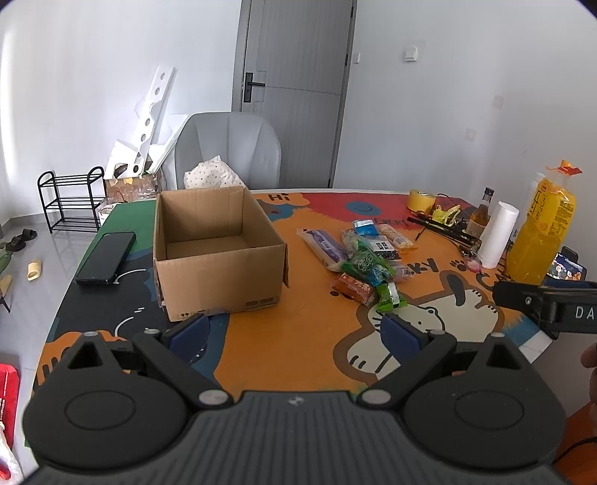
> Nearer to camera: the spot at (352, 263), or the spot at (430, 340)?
The nearer one is the spot at (430, 340).
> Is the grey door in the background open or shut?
Shut
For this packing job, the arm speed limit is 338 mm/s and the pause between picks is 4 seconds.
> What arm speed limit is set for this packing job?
The arm speed limit is 338 mm/s.
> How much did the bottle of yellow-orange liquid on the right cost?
Can't tell from the photo
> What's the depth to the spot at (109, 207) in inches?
Roughly 62.2 inches.
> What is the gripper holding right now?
Nothing
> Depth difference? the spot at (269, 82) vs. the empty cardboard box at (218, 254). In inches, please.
58.0 inches behind.
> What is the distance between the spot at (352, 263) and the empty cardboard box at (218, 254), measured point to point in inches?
Estimated: 7.9 inches.
